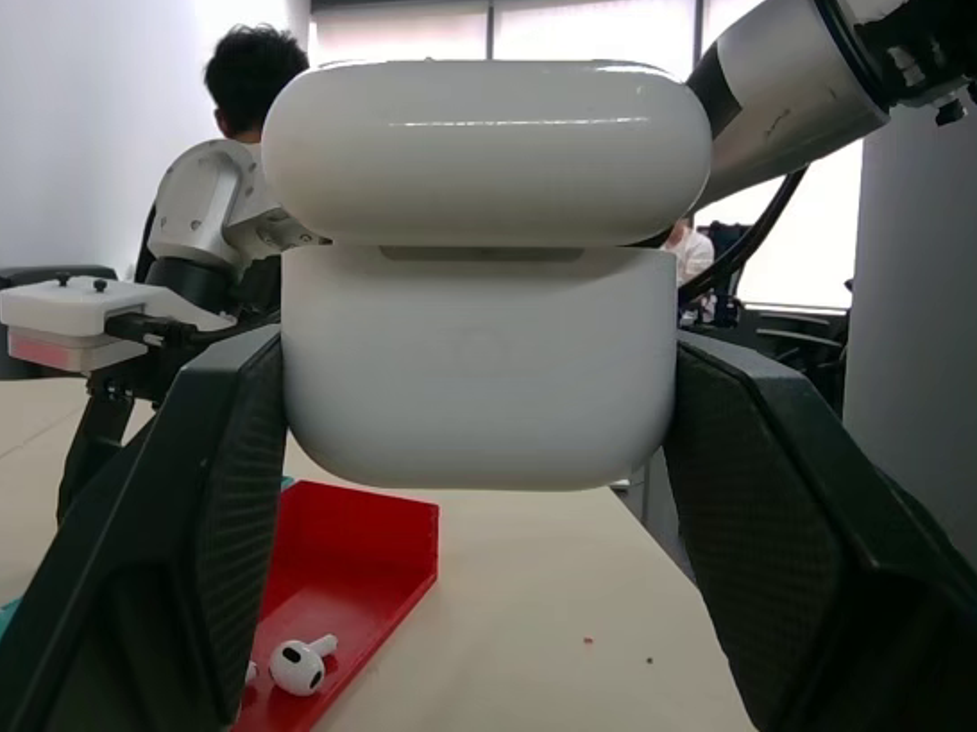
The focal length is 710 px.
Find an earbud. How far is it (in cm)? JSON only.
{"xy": [299, 661], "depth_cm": 24.8}
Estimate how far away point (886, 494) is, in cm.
6.1
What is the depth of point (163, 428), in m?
0.07
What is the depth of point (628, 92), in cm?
7.5
